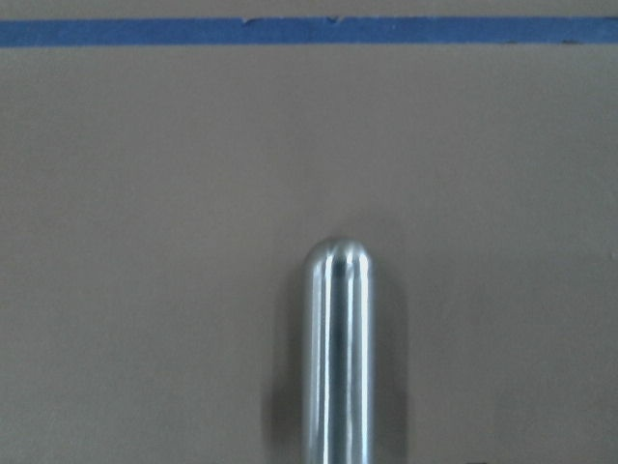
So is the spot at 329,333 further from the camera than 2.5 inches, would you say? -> Yes.
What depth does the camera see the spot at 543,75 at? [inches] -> Approximately 6.5 inches.
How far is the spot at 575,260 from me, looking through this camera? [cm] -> Approximately 16.5 centimetres.
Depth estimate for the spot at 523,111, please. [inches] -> Approximately 6.5 inches.
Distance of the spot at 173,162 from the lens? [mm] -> Approximately 163 millimetres.
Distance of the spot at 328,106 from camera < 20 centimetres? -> Yes.
